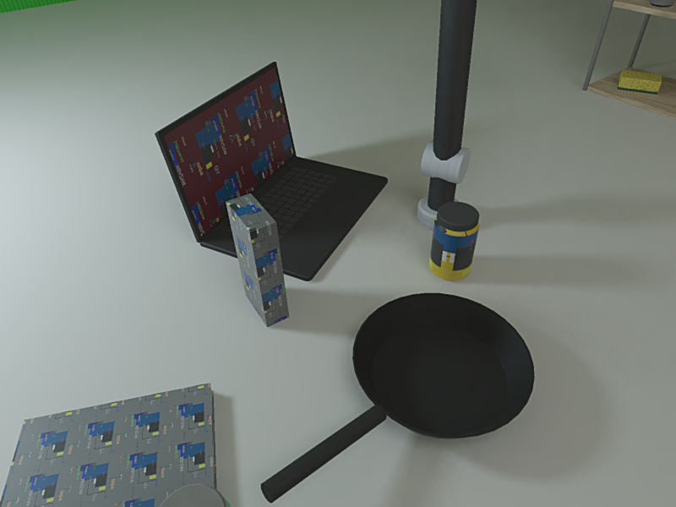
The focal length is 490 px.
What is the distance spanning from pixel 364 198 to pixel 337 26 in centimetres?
125.5

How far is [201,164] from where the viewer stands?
35.10 inches

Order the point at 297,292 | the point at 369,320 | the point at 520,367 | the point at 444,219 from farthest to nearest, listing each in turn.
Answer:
1. the point at 297,292
2. the point at 444,219
3. the point at 369,320
4. the point at 520,367

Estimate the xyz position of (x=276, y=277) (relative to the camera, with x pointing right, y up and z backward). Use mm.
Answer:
(-90, -35, -722)

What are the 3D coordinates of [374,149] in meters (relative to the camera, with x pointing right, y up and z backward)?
(0.090, 0.254, -1.201)

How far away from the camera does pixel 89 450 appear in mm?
603

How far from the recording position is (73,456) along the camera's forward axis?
1.963ft

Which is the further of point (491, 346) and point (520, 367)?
point (491, 346)

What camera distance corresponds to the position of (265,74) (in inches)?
39.75

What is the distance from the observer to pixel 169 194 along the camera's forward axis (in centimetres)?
107.2

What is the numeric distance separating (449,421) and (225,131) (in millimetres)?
645

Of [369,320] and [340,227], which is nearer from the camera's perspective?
[369,320]

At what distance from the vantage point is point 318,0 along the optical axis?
231.1 cm

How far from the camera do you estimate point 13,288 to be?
85.8 centimetres

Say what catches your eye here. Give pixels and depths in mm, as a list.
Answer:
- laptop [266, 167]: 1066 mm
- jar [454, 241]: 778 mm
- box [258, 258]: 683 mm
- pan [427, 376]: 689 mm

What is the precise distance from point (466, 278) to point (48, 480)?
65.7 cm

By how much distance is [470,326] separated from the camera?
74.4 centimetres

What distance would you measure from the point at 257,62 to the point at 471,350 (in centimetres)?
133.8
